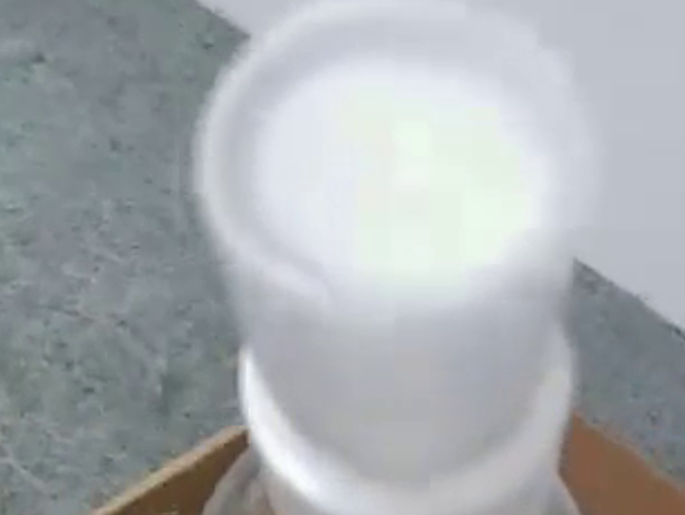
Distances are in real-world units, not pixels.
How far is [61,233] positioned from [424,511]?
0.338 m

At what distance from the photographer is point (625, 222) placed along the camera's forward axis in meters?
0.446

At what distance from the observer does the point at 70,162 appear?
446 mm

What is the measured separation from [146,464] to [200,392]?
0.122ft

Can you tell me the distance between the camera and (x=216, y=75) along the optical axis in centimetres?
52.8

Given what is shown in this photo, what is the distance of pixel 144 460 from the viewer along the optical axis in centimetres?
32.9

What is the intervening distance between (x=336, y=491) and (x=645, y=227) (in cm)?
37.3

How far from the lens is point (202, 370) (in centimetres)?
36.4

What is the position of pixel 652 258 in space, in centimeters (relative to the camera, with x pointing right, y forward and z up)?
(13.8, 44.3, 0.0)

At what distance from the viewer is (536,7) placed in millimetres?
440

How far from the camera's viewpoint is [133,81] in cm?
50.6

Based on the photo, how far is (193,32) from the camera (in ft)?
1.828

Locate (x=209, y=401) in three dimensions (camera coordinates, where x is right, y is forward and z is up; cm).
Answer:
(-4.6, 35.3, -5.0)

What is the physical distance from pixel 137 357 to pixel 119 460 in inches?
1.85

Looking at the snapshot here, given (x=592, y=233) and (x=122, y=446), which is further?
(x=592, y=233)

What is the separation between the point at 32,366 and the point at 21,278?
4.6 cm

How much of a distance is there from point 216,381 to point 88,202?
111mm

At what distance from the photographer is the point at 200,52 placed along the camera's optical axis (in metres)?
0.541

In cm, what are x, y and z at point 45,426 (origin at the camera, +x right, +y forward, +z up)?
(-9.6, 33.2, -5.5)
